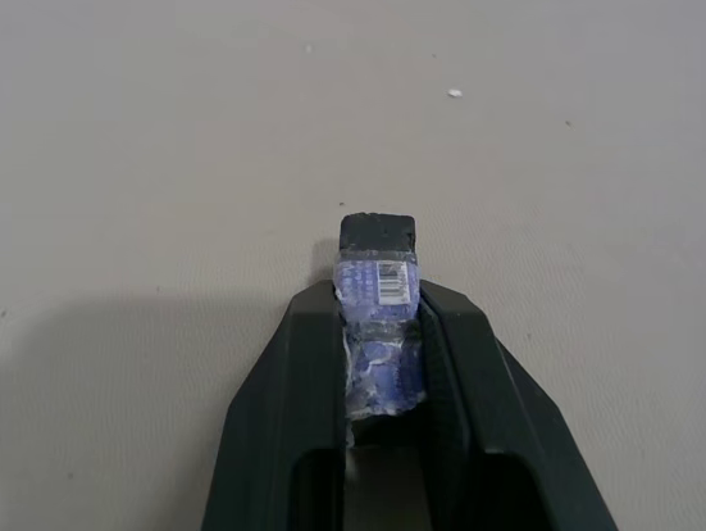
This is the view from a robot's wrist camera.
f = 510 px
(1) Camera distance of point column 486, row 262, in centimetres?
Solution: 11.2 cm
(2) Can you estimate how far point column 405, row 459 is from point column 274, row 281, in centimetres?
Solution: 4.4 cm
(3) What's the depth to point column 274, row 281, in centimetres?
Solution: 10.6 cm
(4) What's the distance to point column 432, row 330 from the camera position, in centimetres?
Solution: 7.6 cm
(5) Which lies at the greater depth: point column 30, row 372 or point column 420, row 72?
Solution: Point column 420, row 72
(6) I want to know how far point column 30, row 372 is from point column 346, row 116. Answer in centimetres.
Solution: 9.5 cm
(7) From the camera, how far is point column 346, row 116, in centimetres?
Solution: 13.5 cm
